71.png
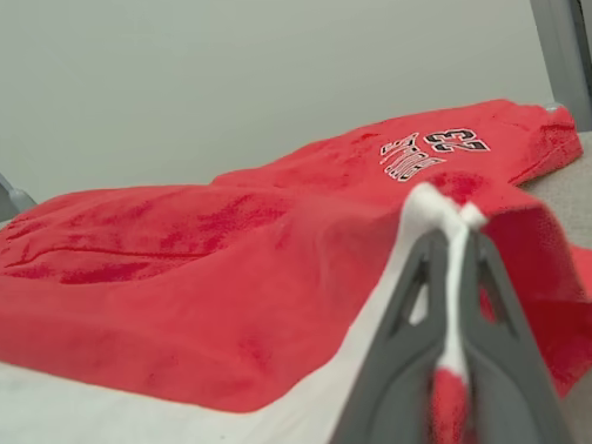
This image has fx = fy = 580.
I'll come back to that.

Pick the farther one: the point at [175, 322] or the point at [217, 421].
The point at [175, 322].
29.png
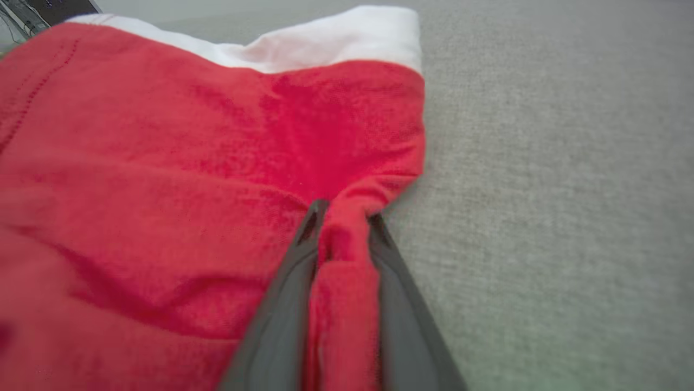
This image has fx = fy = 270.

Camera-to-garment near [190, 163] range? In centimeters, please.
9.4 centimetres.
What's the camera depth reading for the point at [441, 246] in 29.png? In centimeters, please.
8.3 centimetres.
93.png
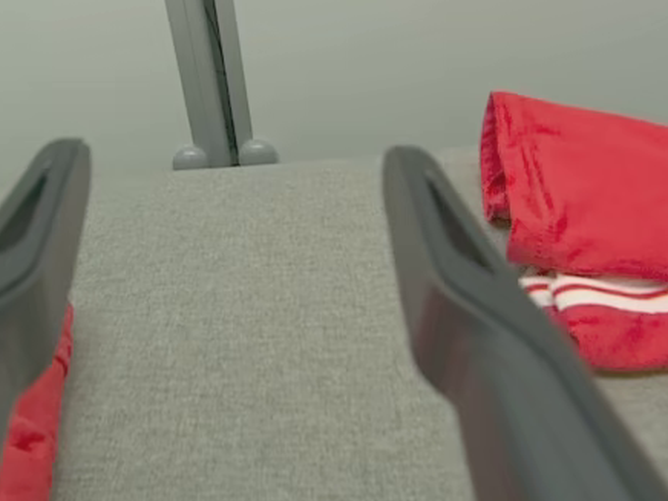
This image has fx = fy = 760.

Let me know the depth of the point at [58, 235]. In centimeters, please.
8.7 centimetres.
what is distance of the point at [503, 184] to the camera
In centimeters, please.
40.0 centimetres.
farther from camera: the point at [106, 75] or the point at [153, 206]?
The point at [106, 75].
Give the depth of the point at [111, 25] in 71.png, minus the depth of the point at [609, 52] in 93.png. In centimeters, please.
11.0 centimetres.
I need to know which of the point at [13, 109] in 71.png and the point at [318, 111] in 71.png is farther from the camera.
The point at [13, 109] in 71.png.
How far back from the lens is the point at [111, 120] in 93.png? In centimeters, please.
74.9 centimetres.
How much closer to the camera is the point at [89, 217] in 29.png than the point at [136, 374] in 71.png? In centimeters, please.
9.9 centimetres.
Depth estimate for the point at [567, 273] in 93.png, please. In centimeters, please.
31.9 centimetres.
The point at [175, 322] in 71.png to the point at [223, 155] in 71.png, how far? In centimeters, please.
70.0 centimetres.
